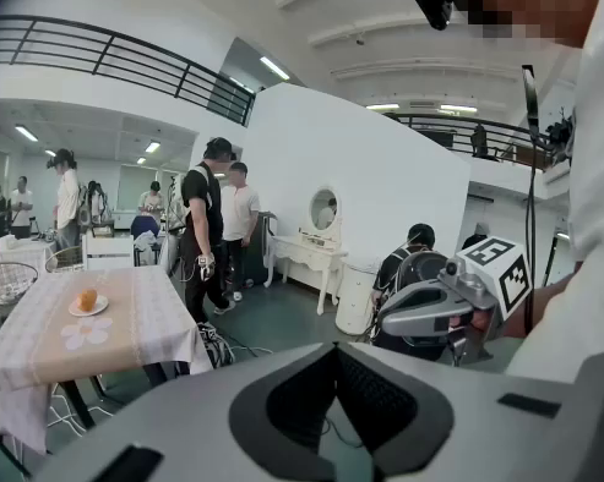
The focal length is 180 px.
### Which of the two, the surface at 286,242 or the surface at 212,170, is further from the camera? Return JSON.
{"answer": "surface at 286,242"}

### distance from camera to the surface at 256,126? (in m) Round it. Return JSON.
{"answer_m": 3.5}

### Where along the depth axis is the surface at 256,237, counting from the camera? (in m) Round it. Return JSON.
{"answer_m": 2.6}

